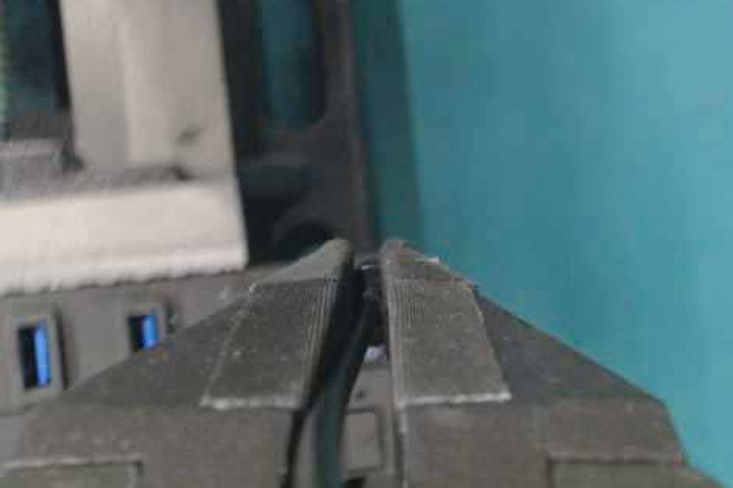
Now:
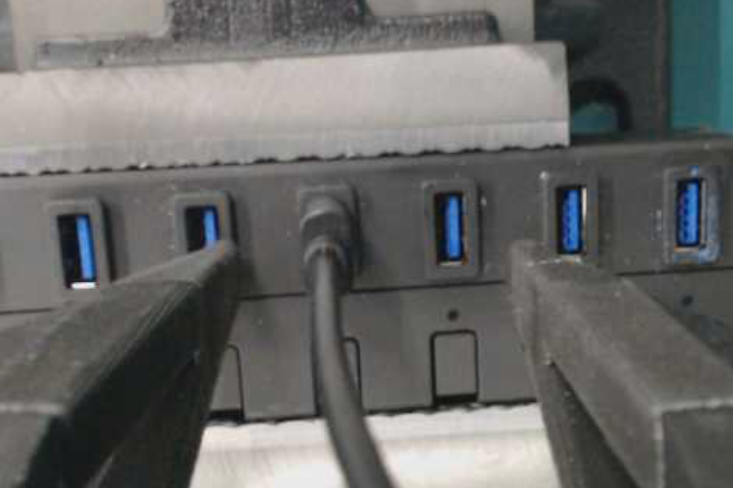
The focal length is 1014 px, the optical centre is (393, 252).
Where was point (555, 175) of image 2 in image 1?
[232, 295]
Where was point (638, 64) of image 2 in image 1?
[343, 208]
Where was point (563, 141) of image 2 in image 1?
[238, 266]
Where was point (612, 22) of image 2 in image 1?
[317, 174]
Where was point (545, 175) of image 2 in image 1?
[223, 295]
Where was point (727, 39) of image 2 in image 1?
[426, 186]
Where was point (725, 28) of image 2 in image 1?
[424, 177]
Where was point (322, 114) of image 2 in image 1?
[28, 254]
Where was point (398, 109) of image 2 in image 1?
[95, 247]
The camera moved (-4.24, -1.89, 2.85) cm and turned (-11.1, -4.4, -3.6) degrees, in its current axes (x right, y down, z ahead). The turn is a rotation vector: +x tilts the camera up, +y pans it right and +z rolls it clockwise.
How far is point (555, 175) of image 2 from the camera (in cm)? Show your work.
Match in image 1: (232, 295)
Lens distortion: small
Without the rotation = (232, 295) rotated by (11.1, 4.4, 3.6) degrees = (314, 90)
Disparity in x = 314 − 555 = -241 px
Pixels from centre = 314 − 393 = -79 px
Depth = (focal length × move right − pixels from centre × move ahead) / disparity = (1014 × (-4.24) − (-79) × 2.85) / (-241) = (-4299.36 − (-225.15)) / (-241) = -4074.21 / (-241) = 16.9 cm
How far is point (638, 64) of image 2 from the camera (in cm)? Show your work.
Match in image 1: (343, 208)
Lens distortion: small
Without the rotation = (343, 208) rotated by (11.1, 4.4, 3.6) degrees = (430, 6)
Disparity in x = 430 − 638 = -208 px
Pixels from centre = 430 − 393 = 37 px
Depth = (focal length × move right − pixels from centre × move ahead) / disparity = (1014 × (-4.24) − 37 × 2.85) / (-208) = (-4299.36 − 105.45) / (-208) = -4404.81 / (-208) = 21.2 cm
